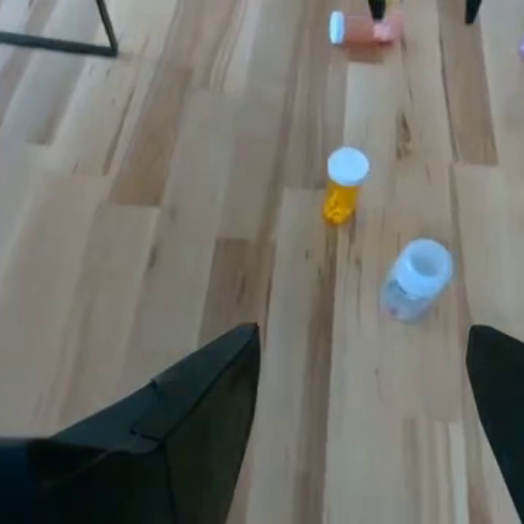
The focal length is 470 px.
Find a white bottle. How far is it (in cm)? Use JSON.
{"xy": [422, 268], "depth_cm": 28.3}
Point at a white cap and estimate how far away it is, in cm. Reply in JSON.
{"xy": [348, 162], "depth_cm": 30.6}
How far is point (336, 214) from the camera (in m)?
0.35
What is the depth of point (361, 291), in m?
0.33
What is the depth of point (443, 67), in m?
0.44
